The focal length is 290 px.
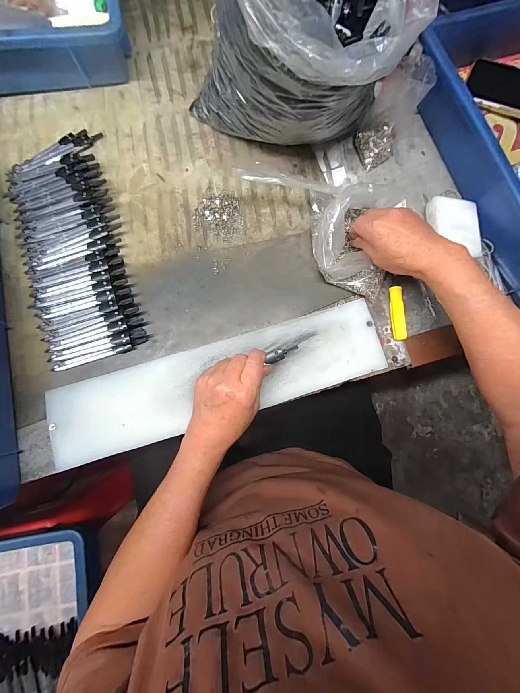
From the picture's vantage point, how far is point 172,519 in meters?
0.286

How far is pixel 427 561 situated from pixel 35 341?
0.446 m

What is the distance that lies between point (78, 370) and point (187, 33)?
513mm

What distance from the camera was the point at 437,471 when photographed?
3.104 feet

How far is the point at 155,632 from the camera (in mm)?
218

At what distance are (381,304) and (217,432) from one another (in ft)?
0.860

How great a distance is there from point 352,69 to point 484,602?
1.307 feet

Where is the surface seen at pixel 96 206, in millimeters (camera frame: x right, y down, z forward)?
(-208, -179, 375)

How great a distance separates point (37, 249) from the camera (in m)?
0.371

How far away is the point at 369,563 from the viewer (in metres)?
0.216

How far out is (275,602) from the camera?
0.205 metres

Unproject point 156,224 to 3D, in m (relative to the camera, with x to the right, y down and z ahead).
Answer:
(-0.139, -0.164, 0.396)

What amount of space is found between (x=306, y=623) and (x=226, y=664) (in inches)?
2.09

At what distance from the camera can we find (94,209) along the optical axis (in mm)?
374

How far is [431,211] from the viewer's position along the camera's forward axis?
1.285 feet

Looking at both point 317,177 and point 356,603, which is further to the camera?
point 317,177

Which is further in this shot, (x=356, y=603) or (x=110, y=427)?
(x=110, y=427)

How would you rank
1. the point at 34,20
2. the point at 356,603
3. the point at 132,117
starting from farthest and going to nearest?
1. the point at 132,117
2. the point at 34,20
3. the point at 356,603

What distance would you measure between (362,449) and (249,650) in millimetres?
307

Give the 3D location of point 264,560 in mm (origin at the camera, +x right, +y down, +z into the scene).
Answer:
(4, 168, 231)

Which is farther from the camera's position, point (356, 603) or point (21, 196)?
point (21, 196)

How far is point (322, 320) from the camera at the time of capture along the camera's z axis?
372 mm

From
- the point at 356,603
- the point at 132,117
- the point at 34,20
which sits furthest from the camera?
the point at 132,117
